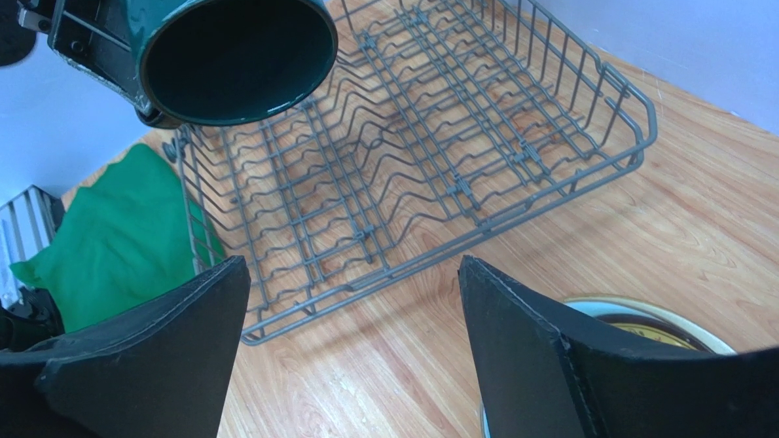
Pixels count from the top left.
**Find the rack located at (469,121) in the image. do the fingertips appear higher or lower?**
lower

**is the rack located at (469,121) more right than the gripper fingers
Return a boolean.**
true

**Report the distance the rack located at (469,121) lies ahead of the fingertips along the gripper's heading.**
0.348 meters

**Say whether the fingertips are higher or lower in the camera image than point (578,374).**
higher

